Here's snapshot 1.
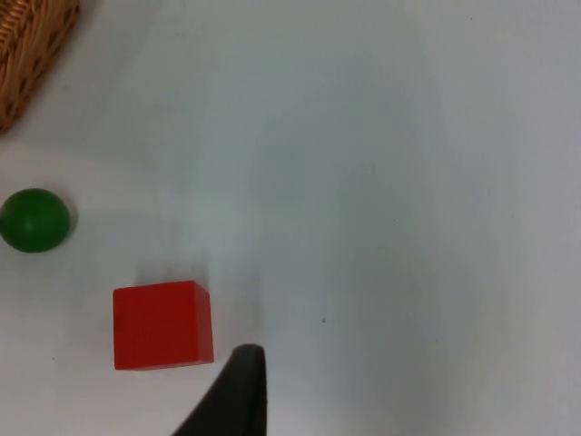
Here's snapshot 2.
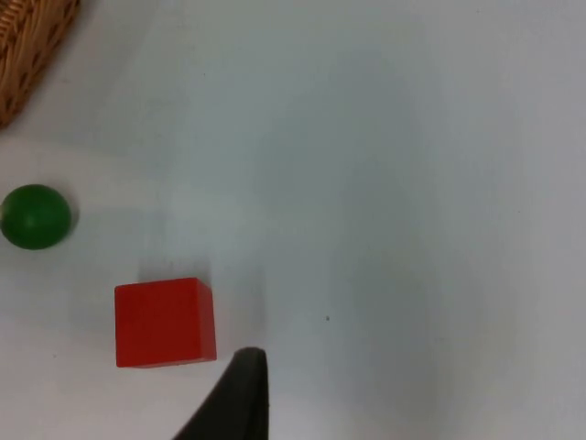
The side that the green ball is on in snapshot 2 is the left.
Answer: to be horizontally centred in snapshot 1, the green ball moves right.
